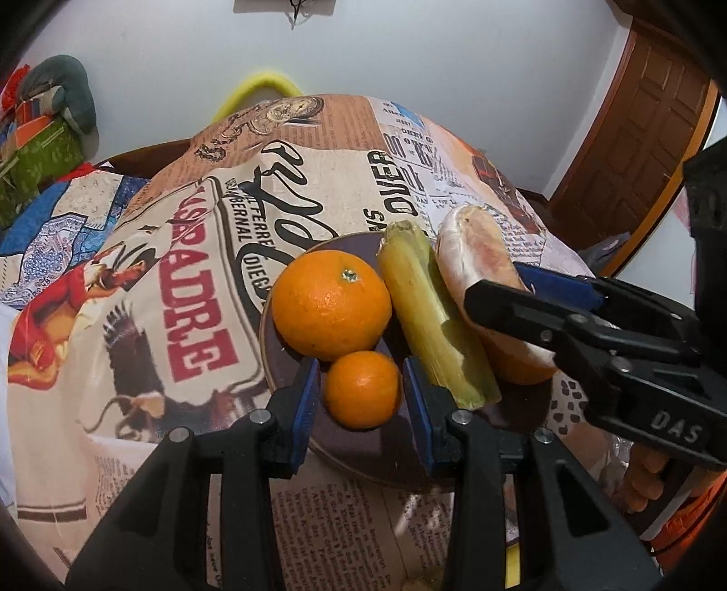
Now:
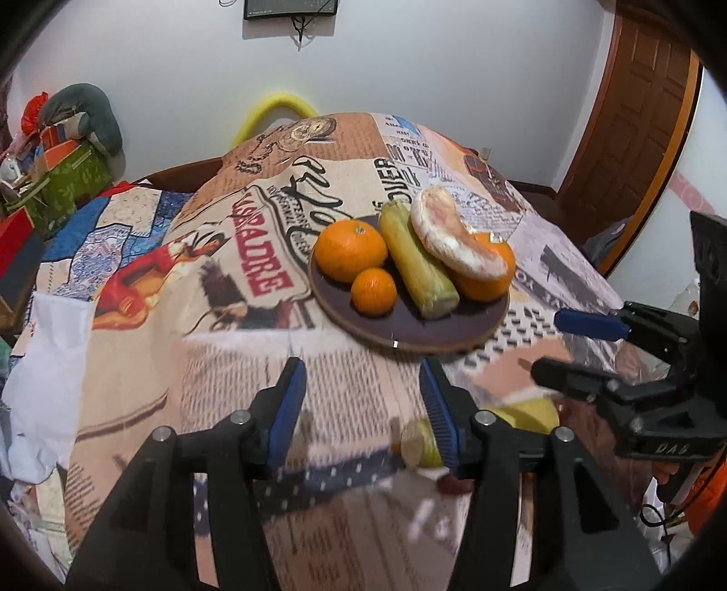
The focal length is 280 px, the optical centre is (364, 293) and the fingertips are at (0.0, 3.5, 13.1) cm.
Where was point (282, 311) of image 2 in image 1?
[218, 412]
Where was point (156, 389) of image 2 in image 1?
[79, 489]
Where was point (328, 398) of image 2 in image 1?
[297, 559]
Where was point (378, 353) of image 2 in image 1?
[371, 486]
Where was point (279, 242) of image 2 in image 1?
[223, 274]
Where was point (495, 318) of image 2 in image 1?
[539, 417]
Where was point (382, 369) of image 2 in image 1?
[377, 509]
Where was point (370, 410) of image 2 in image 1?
[361, 568]
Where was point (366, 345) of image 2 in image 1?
[353, 477]
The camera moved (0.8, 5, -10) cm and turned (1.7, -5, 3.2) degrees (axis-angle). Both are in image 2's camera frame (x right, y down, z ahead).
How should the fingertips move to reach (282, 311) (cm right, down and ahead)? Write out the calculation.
In image 1: (218, 412)
Lens distortion: too large to triangulate
Estimated depth ≈ 21.6 cm
Right of the camera ≈ -6.5 cm
Down from the camera ≈ 1.4 cm
Offset = (right, down, depth) − fingertips = (-6.5, 1.4, 21.6) − (0.0, 3.5, 13.1) = (-6.5, -2.1, 8.5) cm
Would closing now pinch that exact spot? no
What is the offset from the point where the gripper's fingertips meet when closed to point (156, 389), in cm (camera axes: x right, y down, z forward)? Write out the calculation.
In image 1: (79, 489)
Lens distortion: too large to triangulate
Estimated depth ≈ 17.0 cm
Right of the camera ≈ -16.8 cm
Down from the camera ≈ 7.8 cm
Offset = (right, down, depth) − fingertips = (-16.8, 7.8, 17.0) − (0.0, 3.5, 13.1) = (-16.8, 4.3, 3.9) cm
Would closing now pinch that exact spot? no
